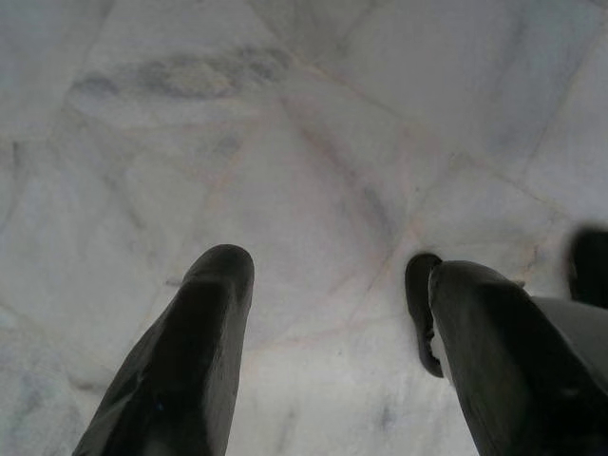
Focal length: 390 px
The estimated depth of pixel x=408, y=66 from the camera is 0.632 m.
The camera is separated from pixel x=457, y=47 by 0.626 m.
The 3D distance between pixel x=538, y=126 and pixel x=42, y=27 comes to 0.893 m.
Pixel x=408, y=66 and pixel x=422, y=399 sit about 0.549 m from each other.
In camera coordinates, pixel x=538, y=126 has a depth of 0.619 m.
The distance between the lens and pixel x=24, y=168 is 0.698 m.
